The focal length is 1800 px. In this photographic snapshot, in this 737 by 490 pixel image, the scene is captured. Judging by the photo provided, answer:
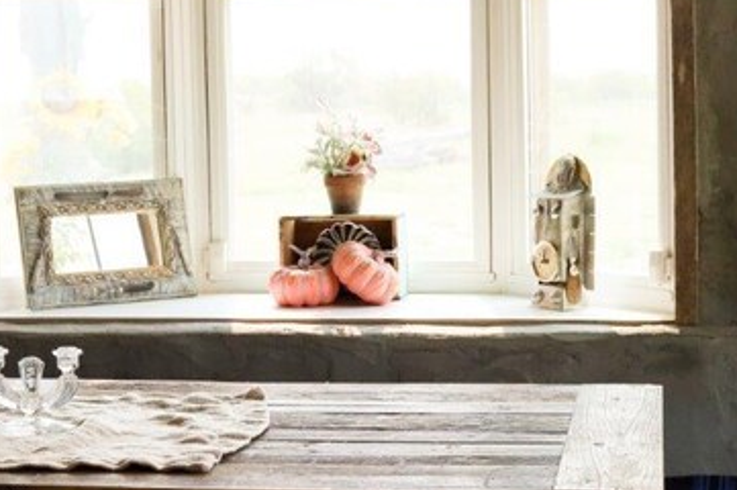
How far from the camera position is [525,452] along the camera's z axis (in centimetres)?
309

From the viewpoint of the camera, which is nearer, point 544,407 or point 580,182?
point 544,407

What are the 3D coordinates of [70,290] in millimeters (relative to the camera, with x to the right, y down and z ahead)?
(-838, 129, 5050)

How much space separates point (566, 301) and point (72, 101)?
1.52 meters

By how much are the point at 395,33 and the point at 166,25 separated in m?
0.66

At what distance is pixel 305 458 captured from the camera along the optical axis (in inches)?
121

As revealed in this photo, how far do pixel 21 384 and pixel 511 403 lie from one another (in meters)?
0.96

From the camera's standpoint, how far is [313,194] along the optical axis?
5.29 meters

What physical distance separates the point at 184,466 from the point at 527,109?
7.83ft

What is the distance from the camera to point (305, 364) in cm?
473

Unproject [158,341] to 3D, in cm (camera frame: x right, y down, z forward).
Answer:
(-56, 26, 477)

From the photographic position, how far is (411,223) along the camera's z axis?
5.28 meters

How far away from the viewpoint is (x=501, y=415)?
136 inches

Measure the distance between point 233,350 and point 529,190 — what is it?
991 mm

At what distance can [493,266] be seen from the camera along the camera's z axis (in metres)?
5.18

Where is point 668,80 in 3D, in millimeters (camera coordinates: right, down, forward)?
(789, -432, 4762)

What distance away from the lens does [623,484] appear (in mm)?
2820

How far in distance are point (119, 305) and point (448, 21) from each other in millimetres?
1239

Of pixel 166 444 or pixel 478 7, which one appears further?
pixel 478 7

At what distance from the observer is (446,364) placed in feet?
15.3

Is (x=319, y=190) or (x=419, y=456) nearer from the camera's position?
(x=419, y=456)
